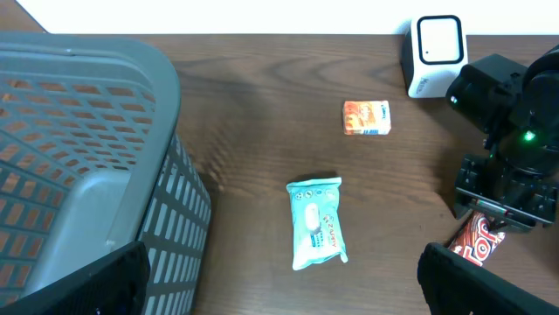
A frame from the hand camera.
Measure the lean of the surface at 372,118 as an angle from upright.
83°
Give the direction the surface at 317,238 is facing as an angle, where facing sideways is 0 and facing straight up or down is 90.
76°
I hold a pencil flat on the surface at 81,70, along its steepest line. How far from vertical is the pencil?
6°
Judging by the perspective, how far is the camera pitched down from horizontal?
66°
